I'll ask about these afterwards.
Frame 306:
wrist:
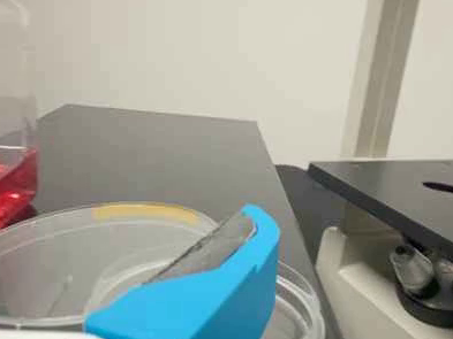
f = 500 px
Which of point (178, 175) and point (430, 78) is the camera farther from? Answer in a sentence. Between point (178, 175) and point (430, 78), the more distant from the lens is point (430, 78).
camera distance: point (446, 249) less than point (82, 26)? Yes
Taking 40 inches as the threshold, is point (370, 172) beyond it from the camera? No
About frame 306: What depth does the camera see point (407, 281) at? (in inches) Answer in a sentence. The scene depth at point (407, 281) is 15.4 inches.
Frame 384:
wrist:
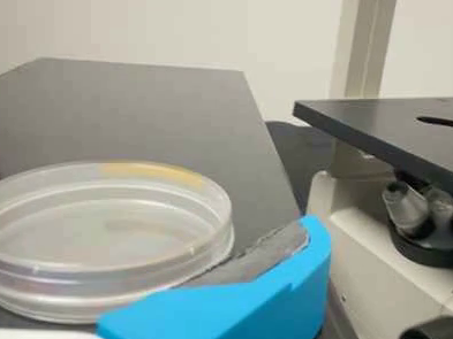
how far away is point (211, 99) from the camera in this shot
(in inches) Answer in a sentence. The camera is separated from point (211, 99) by 21.7 inches.
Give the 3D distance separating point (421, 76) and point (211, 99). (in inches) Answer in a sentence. Measured point to point, point (421, 76) and point (211, 99) are 30.3 inches apart.
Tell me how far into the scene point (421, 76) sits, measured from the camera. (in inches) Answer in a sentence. Relative to the camera, point (421, 76) sits at a depth of 45.1 inches.
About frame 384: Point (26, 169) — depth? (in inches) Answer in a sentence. The camera is separated from point (26, 169) by 11.8 inches.
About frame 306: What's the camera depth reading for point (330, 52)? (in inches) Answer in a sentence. The distance between the lens and point (330, 52) is 46.5 inches.
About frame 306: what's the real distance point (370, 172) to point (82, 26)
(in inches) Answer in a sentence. The distance of point (370, 172) from point (82, 26) is about 34.8 inches.
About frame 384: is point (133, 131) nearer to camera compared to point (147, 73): Yes
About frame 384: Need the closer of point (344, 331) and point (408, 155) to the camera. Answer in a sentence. When point (344, 331) and point (408, 155) are compared by distance to the camera, the closer is point (344, 331).
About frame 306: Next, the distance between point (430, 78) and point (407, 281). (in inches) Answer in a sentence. The real-world distance between point (430, 78) and point (407, 281) is approximately 35.3 inches.
